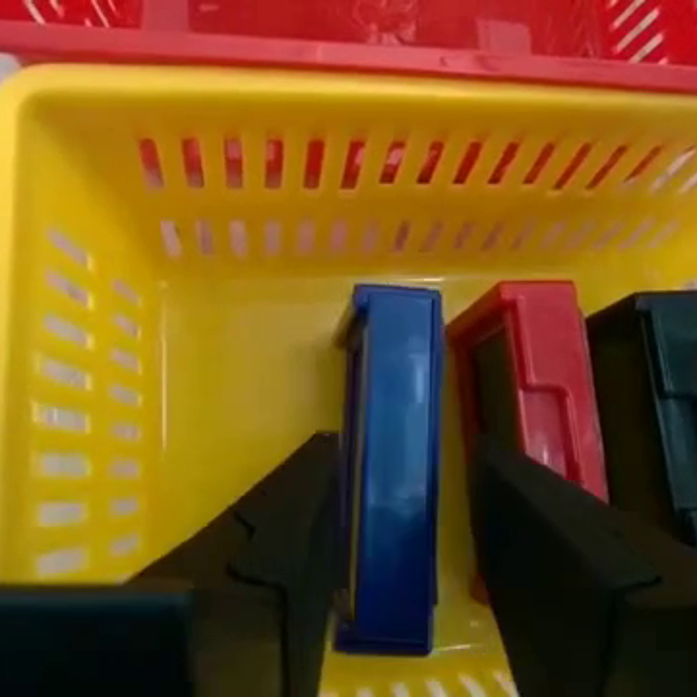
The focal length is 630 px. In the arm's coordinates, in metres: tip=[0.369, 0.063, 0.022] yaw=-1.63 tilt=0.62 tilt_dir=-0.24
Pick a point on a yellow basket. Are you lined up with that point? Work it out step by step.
Yellow basket: pixel (78, 291)
Where the gripper would land if lowered straight down: (410, 459)
Error right in the picture: about -0.057 m
Error up in the picture: about 0.028 m
Picture right, in the arm's axes = (cos(yaw), sin(yaw)) = (cos(-1.63), sin(-1.63)) = (-0.059, -0.998)
Picture up, in the arm's axes = (-sin(yaw), cos(yaw)) = (0.998, -0.059)
Move = error right * picture right + error up * picture up = -0.057 * (-0.059, -0.998) + 0.028 * (0.998, -0.059) = (0.031, 0.055) m
Goal = tip + move = (0.369, 0.063) + (0.031, 0.055) = (0.400, 0.118) m
Length of the move = sqrt(0.031^2 + 0.055^2) = 0.063 m
Lined up (within 0.02 m)? 0.063 >= 0.02, so no
